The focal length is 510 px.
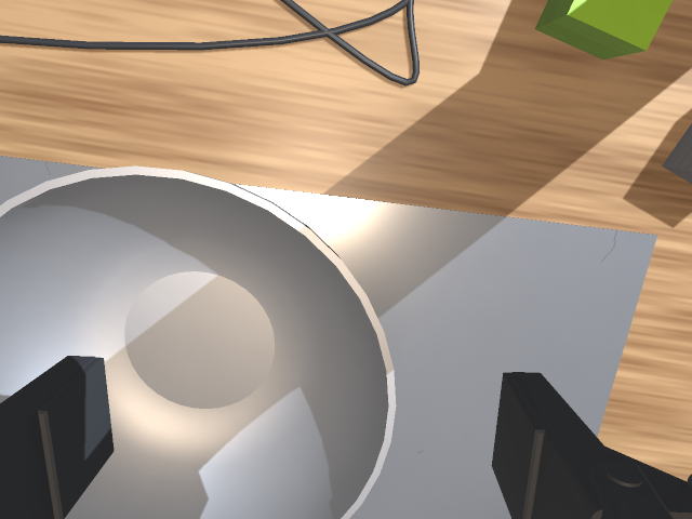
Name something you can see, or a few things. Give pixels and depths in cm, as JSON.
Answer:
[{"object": "bowl", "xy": [199, 345], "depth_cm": 25.9}]

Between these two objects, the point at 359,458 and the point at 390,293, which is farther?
the point at 390,293

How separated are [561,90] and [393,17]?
83mm

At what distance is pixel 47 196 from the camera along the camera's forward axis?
18.7cm

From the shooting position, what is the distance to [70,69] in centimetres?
22.7

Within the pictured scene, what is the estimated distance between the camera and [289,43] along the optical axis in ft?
0.735

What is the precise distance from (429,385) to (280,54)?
180 mm

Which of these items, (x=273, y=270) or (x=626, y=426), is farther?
(x=626, y=426)

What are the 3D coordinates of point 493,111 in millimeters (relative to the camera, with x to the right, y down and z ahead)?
(67, -67, 232)

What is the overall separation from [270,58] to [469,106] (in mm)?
92

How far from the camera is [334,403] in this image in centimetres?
24.8

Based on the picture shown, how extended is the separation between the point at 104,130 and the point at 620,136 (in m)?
0.239

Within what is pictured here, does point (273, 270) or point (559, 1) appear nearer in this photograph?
point (559, 1)

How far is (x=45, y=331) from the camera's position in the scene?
0.793ft

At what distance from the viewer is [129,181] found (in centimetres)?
19.5

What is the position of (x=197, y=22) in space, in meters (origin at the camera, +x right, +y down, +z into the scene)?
(-0.065, -0.104, 0.222)

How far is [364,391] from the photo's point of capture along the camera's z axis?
23.1cm

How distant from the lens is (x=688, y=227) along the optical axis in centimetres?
24.6
